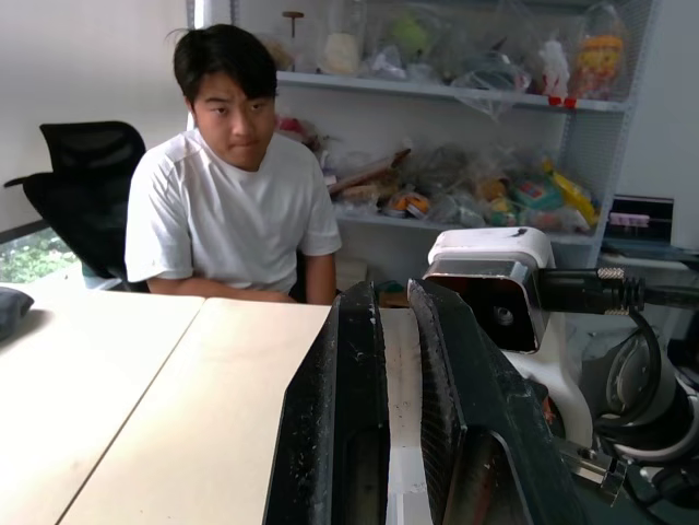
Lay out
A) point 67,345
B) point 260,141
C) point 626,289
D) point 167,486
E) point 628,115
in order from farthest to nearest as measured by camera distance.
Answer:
1. point 628,115
2. point 260,141
3. point 67,345
4. point 167,486
5. point 626,289

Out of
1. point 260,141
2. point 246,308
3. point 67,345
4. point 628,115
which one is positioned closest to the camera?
point 67,345

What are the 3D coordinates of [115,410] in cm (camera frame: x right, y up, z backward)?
(-23.7, -14.5, -43.2)

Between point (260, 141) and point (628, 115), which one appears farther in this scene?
point (628, 115)

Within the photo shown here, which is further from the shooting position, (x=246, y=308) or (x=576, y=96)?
(x=576, y=96)

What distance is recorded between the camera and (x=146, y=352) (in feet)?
1.753

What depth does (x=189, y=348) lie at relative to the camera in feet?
1.813

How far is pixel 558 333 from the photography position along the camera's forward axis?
171mm

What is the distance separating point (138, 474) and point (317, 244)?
73.7 cm

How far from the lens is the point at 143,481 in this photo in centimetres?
35.8

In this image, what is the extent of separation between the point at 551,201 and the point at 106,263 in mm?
1424

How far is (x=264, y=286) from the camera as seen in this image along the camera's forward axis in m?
1.019

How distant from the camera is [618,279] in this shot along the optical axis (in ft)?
0.474

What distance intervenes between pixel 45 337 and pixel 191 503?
0.339 meters

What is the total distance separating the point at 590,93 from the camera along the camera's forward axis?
1.394 m

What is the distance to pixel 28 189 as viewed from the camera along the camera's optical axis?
3.296 ft

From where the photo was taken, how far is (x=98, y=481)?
354mm

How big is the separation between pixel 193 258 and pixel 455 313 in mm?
926

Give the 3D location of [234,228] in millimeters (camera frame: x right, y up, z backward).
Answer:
(-251, 86, -940)

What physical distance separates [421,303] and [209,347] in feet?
1.706

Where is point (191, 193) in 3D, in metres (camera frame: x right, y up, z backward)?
(-0.326, 0.154, -0.888)

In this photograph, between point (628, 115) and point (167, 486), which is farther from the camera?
point (628, 115)

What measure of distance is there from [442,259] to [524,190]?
1.587 meters
